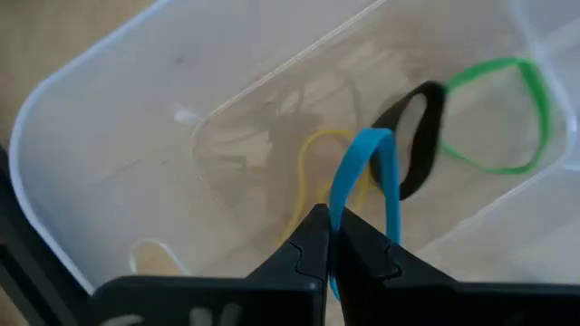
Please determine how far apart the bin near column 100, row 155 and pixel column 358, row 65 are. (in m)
0.133 metres

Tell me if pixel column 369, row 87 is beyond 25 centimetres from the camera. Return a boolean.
false

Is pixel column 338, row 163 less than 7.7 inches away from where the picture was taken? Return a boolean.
true

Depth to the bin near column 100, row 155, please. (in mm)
142 millimetres

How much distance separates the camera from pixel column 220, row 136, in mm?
143 millimetres

